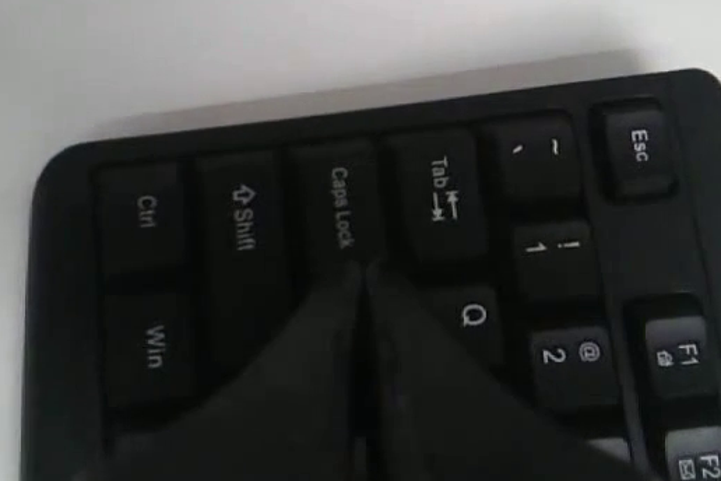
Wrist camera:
What does the arm have to do, in the gripper's frame, to bring its fingertips to the keyboard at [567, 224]? Answer in a sentence. To touch the keyboard, the robot must shift its gripper 3.9 cm to the right, 1.6 cm up and 1.5 cm forward.
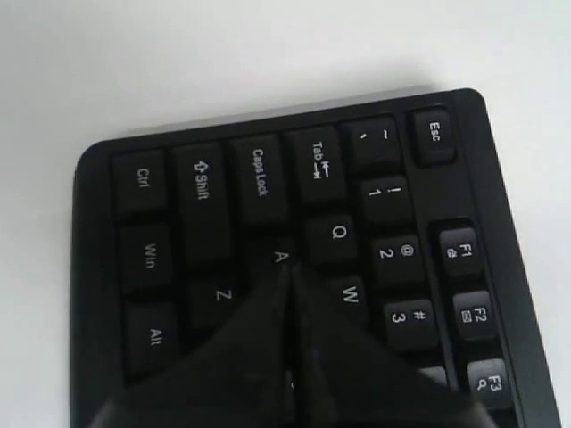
What does the arm have to do, in the gripper's frame, to bring its fingertips to the keyboard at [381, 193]? Answer in a sentence. To touch the keyboard, the robot must shift its gripper 2.9 cm to the right, 2.6 cm up and 2.8 cm forward.
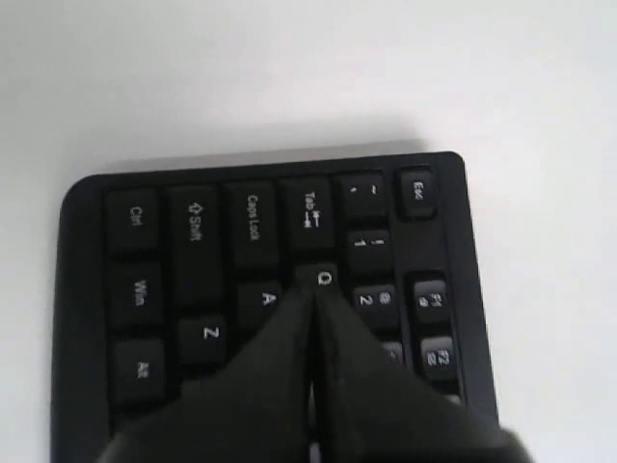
What does the arm have to do, in the gripper's frame, to bring its fingertips to the keyboard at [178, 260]? Answer in a sentence. To touch the keyboard, the robot must shift its gripper 4.3 cm to the left, 0.5 cm up and 3.7 cm forward.
